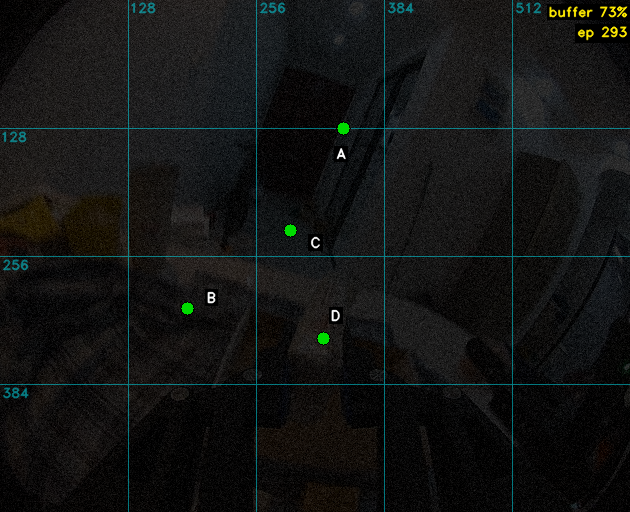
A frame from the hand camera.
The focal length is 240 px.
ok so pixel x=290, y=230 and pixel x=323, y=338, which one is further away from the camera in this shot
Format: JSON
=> {"answer": "pixel x=290, y=230"}
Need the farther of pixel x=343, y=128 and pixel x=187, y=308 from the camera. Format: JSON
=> {"answer": "pixel x=343, y=128"}
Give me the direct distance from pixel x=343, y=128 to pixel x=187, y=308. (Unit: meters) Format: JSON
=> {"answer_m": 3.80}
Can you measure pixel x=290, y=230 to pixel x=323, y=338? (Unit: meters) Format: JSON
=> {"answer_m": 2.70}
